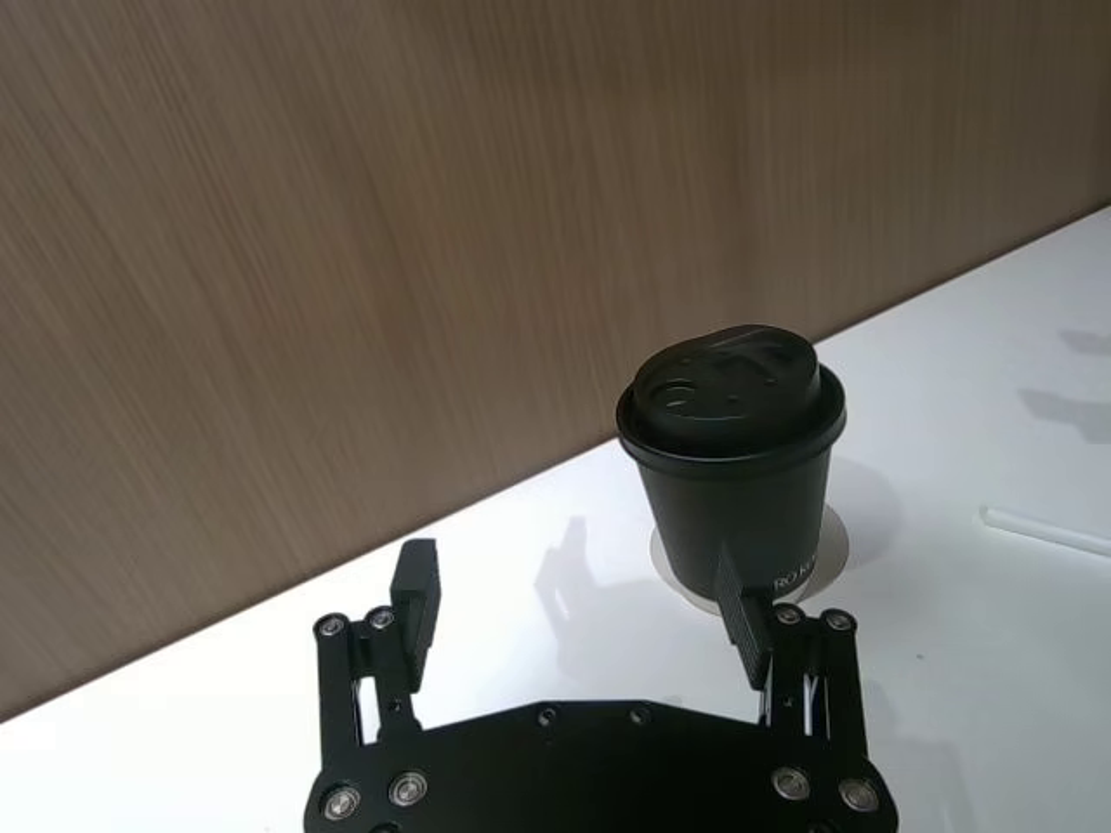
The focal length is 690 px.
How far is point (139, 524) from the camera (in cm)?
34.1
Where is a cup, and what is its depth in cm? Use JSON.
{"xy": [731, 417], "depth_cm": 24.4}
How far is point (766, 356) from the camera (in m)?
0.271
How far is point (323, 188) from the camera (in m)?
0.319
